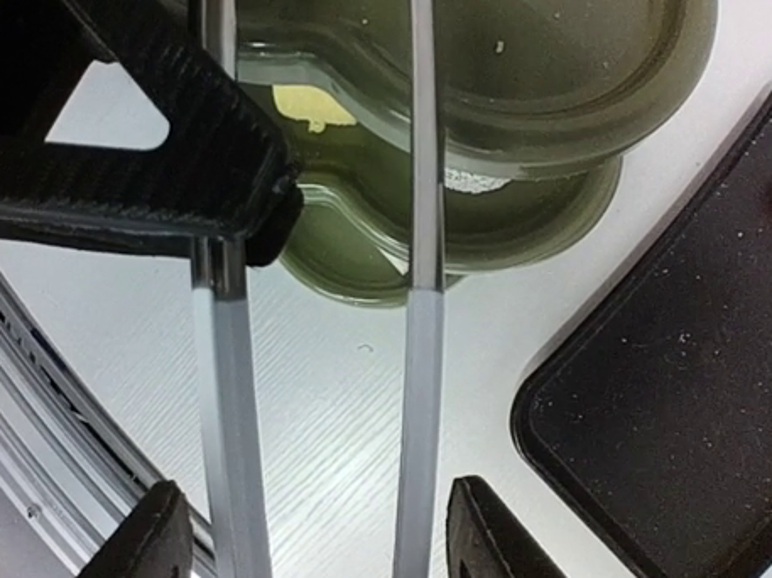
| the black tray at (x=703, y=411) forward distance from tips along the approach axis | 0.16m |
| the black tray side relative to gripper (left/right) | right |
